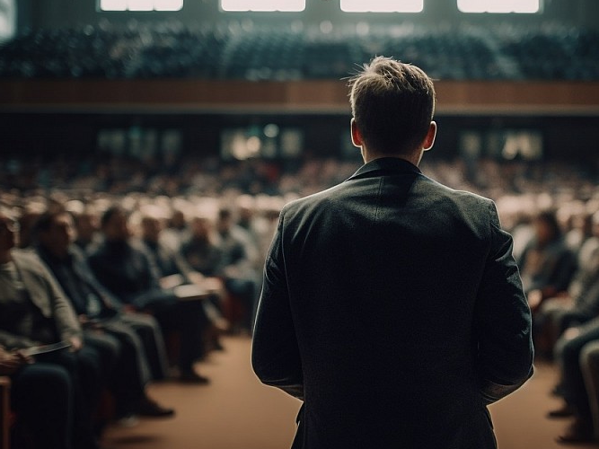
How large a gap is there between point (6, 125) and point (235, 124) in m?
4.59

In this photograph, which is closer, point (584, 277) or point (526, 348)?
point (526, 348)

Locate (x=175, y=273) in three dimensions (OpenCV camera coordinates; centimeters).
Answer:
(-89, 36, 495)

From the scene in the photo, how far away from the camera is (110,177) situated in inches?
477

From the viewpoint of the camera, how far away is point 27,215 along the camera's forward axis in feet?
14.2

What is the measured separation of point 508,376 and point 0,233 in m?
2.44

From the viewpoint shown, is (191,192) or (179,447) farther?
(191,192)

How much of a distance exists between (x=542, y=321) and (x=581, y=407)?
121 centimetres

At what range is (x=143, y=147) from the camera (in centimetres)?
1453

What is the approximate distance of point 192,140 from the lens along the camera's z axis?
14509mm

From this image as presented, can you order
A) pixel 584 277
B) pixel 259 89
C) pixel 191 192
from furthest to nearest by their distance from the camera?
1. pixel 259 89
2. pixel 191 192
3. pixel 584 277

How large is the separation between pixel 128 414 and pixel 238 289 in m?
2.08

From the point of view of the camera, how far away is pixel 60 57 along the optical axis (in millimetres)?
13666

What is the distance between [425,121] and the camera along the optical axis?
1.01 metres

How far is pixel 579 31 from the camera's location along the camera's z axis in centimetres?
1417

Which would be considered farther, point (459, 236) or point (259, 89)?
point (259, 89)

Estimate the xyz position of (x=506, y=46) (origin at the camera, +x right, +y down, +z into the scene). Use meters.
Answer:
(4.39, -3.78, 13.50)

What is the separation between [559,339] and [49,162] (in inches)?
449

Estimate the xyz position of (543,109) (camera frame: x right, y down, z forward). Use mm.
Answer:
(4569, -2166, 11871)

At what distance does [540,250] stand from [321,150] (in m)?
9.66

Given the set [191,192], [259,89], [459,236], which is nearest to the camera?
[459,236]

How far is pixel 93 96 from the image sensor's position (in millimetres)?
12798

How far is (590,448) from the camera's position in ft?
10.2
